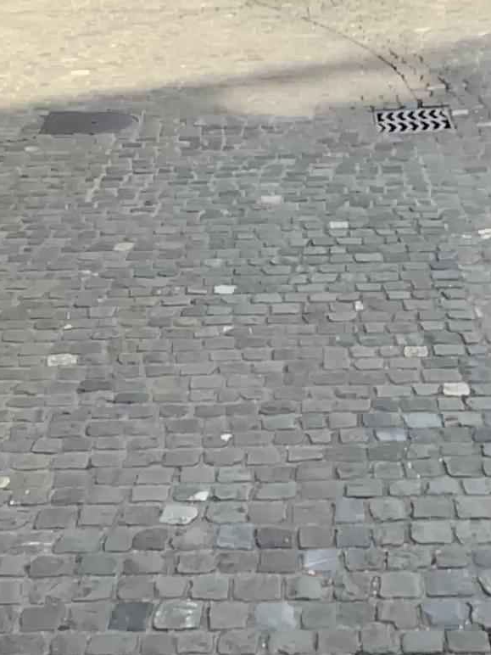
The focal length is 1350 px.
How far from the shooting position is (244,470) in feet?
10.8

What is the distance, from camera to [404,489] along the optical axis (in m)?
3.18

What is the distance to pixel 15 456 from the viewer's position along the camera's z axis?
3420 mm

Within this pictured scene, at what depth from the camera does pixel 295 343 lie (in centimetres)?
403

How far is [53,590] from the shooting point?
2.85 meters

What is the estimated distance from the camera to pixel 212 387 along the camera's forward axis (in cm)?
376

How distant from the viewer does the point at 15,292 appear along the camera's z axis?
14.8 feet
